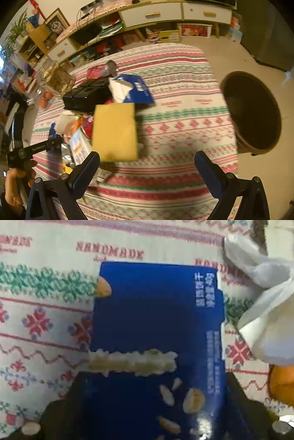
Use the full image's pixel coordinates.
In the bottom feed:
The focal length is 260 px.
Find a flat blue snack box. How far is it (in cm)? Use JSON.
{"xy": [158, 344], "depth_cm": 10.6}
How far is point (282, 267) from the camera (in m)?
0.110
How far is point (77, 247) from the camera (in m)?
0.144
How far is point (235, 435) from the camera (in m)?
0.086
